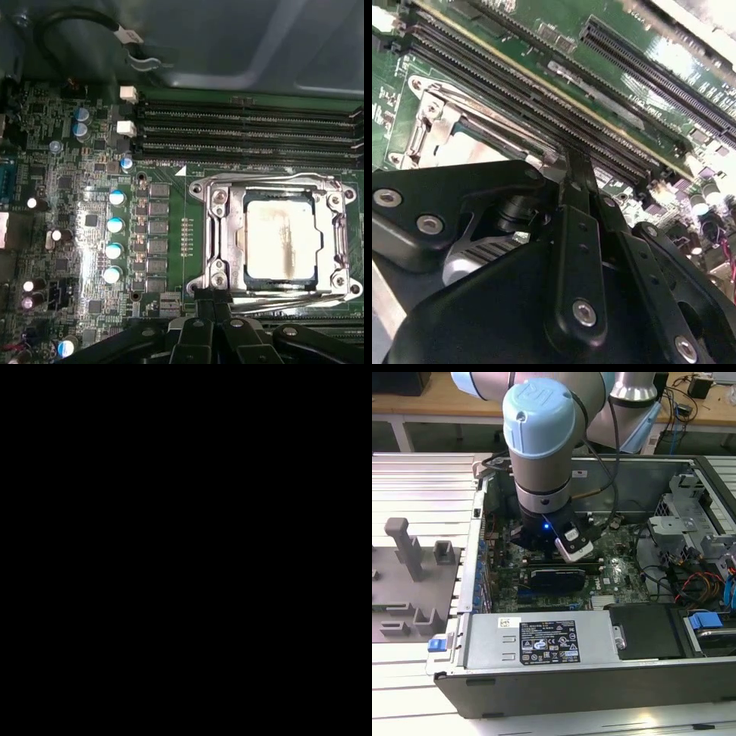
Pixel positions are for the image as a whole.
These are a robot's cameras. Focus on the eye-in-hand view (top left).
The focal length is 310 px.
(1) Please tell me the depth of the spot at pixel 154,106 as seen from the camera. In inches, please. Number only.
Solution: 7.2
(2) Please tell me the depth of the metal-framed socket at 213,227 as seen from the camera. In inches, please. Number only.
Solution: 6.8
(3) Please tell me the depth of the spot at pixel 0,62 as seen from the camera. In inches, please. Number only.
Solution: 5.2
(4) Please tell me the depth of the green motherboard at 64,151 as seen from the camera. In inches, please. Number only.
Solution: 7.1
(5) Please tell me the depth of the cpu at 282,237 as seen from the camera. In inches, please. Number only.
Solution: 6.7
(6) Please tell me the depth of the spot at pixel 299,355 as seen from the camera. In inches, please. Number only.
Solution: 4.0
